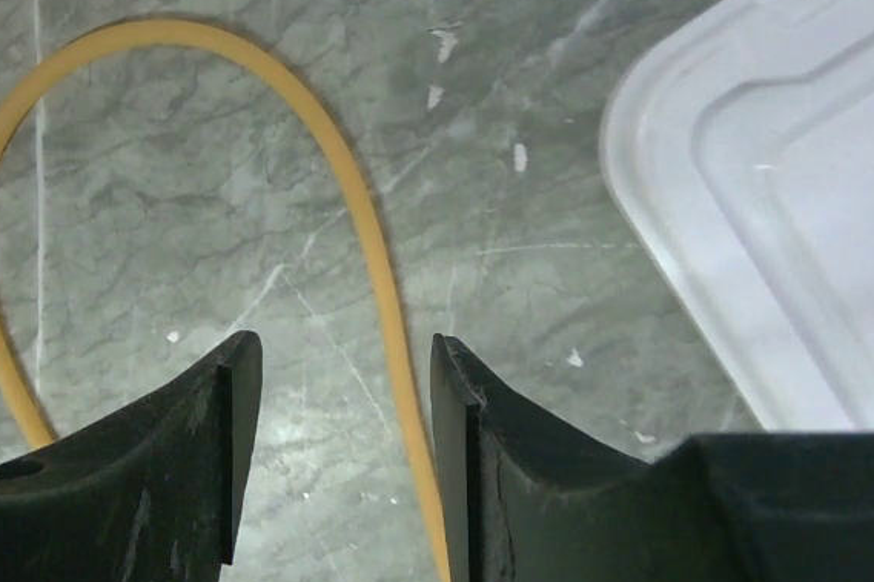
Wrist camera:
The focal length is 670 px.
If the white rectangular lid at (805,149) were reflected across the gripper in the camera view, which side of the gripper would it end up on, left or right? Left
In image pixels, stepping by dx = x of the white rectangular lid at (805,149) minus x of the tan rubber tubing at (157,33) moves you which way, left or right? Right
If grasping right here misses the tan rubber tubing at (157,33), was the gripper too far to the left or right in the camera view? Right
